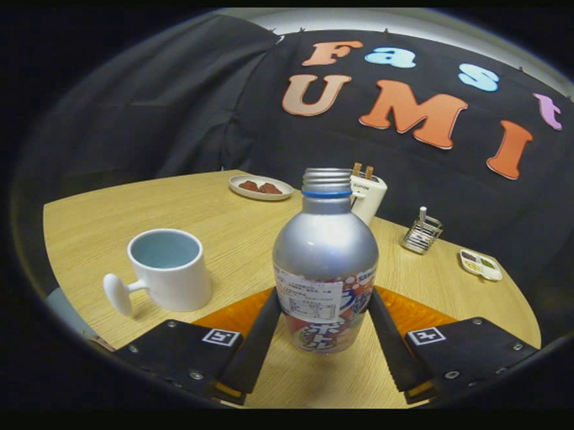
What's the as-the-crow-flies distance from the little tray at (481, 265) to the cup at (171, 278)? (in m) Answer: 0.700
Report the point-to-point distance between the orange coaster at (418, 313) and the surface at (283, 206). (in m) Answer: 0.539
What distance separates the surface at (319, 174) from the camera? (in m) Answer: 0.113
